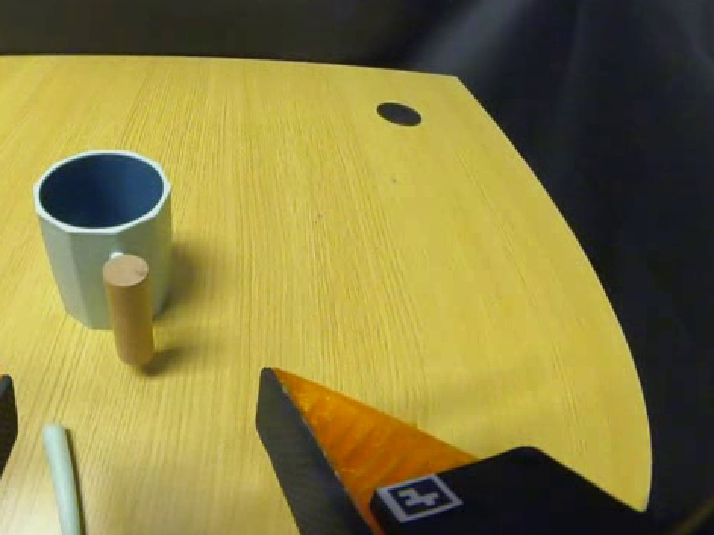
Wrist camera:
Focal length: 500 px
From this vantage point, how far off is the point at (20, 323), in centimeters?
Roughly 24.9cm.
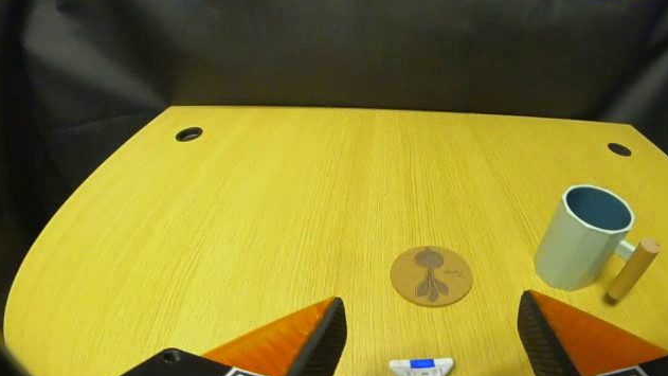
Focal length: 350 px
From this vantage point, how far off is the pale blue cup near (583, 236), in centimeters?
Roughly 22.5cm.
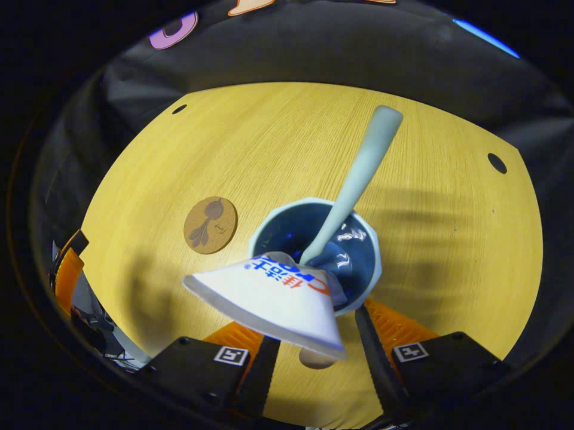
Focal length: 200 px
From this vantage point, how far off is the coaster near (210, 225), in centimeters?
Roughly 23.1cm.
